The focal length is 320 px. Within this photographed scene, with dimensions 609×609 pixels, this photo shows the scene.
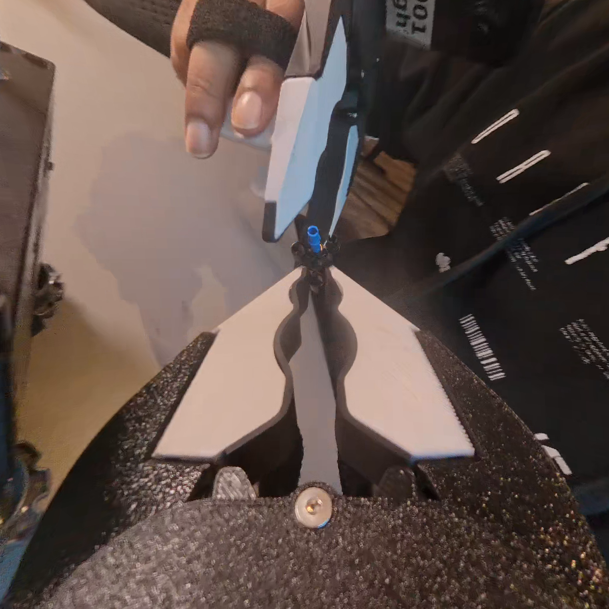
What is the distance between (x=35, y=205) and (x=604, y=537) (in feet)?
0.855

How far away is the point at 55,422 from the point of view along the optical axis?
0.133 m

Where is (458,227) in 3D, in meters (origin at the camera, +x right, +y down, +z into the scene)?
(0.119, -0.059, 0.241)

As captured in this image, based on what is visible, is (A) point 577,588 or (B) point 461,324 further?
(B) point 461,324

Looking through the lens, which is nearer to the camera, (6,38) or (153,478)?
(153,478)

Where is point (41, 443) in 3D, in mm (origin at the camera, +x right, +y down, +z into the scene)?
(-97, 52, 127)

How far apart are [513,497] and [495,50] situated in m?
0.211

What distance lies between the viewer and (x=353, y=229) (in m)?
2.136

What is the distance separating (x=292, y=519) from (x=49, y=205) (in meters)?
0.208

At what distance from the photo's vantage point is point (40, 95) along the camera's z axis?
0.091 m

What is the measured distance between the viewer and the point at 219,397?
7.7 cm

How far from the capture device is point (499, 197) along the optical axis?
0.735ft

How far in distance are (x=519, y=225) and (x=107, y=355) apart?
0.821 feet

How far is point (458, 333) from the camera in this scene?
0.217 metres

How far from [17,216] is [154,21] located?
1.343 ft

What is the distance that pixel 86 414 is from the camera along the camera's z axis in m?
0.139

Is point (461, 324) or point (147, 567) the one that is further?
point (461, 324)

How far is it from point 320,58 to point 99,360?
16.0cm

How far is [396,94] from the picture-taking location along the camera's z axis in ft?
1.094

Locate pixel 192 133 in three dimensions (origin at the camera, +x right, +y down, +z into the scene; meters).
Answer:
(-0.052, -0.080, 0.154)

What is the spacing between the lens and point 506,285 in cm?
20.6
